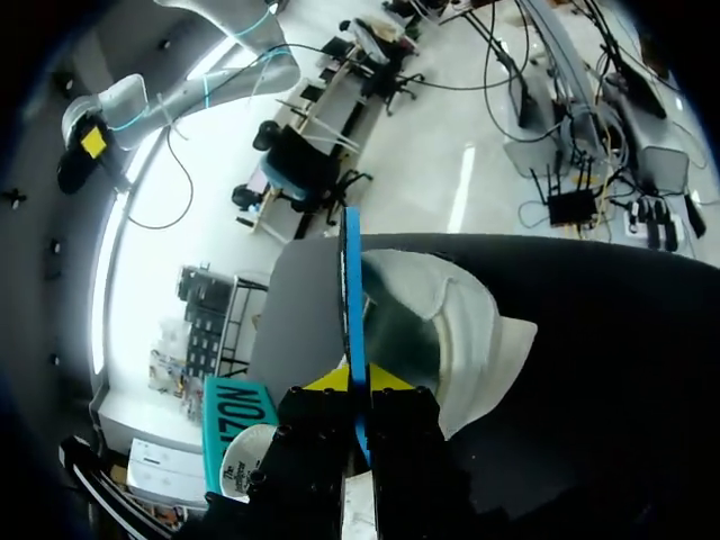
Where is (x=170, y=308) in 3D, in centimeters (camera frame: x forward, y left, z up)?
(220.2, 232.9, -40.0)

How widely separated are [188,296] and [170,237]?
78.2 centimetres

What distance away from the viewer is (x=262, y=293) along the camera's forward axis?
9.398ft

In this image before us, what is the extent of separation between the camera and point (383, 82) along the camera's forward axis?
2083mm

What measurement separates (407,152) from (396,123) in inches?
25.17

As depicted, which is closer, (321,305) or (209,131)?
(321,305)

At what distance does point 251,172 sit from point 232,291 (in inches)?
58.12

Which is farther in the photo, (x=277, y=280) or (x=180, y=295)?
(x=180, y=295)

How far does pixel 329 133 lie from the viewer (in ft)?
9.114

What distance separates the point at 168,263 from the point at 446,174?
2.972 metres

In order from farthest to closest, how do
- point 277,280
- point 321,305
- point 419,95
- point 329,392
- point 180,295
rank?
point 180,295
point 419,95
point 277,280
point 321,305
point 329,392

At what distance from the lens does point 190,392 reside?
92.35 inches

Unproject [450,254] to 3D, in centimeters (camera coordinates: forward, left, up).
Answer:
(21.2, -8.5, 2.0)

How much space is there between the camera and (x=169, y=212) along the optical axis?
2066mm

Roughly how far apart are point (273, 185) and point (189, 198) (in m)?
1.335

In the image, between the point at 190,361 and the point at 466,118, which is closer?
the point at 466,118

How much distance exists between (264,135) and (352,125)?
2230mm

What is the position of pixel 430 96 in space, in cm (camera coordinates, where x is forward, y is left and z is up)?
(171.1, -66.2, 171.2)

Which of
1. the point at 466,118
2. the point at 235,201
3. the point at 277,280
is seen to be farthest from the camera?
the point at 235,201

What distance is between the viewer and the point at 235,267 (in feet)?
8.551

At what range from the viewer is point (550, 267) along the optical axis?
12.9 centimetres

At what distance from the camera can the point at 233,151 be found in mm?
2340

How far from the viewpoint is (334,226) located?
231.5 centimetres
